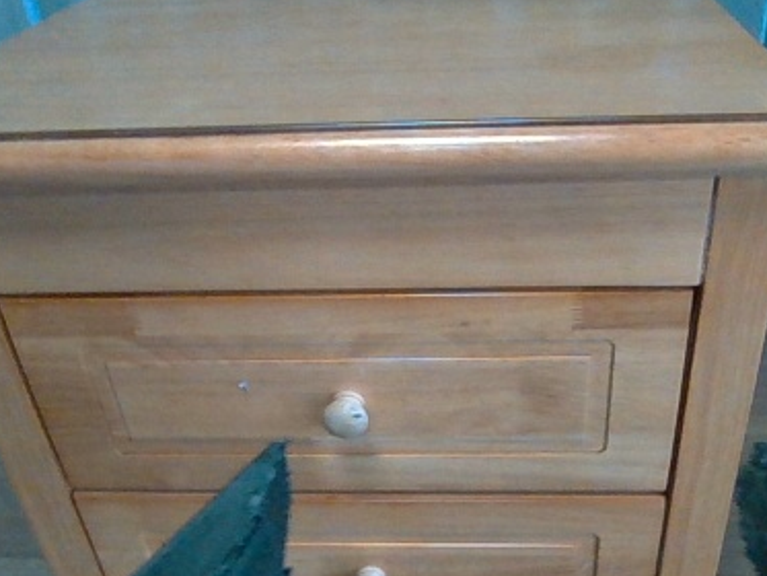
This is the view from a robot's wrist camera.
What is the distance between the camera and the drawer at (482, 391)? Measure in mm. 455 mm.
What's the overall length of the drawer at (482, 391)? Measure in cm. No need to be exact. 37 cm.
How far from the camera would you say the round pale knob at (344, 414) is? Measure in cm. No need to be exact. 44 cm.
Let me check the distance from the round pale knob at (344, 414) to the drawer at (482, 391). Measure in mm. 77 mm.
